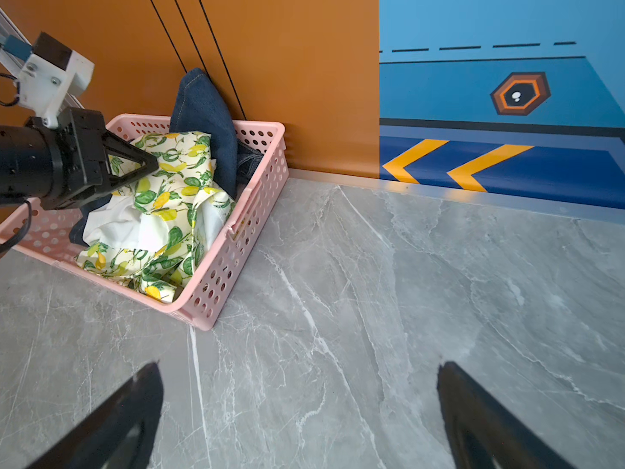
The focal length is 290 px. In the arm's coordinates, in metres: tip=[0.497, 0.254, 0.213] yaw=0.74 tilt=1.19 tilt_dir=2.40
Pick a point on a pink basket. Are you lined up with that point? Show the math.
Pink basket: at (196, 307)
Where the gripper would land if lowered straight down: (349, 436)
Error right in the picture ~ -0.134 m
Error up in the picture ~ 0.097 m
Picture right, in the arm's axes = (cos(yaw), sin(yaw)) = (cos(0.74), sin(0.74)) = (0.738, 0.674)
Picture up, in the arm's axes = (-sin(yaw), cos(yaw)) = (-0.674, 0.738)
Move = error right * picture right + error up * picture up = -0.134 * (0.738, 0.674) + 0.097 * (-0.674, 0.738) = (-0.164, -0.019) m
New position = tip + move = (0.497, 0.254) + (-0.164, -0.019) = (0.333, 0.235) m
Distance to move = sqrt((-0.164)**2 + (-0.019)**2) = 0.165 m
Lined up (within 0.02 m)? 0.165 >= 0.02, so no
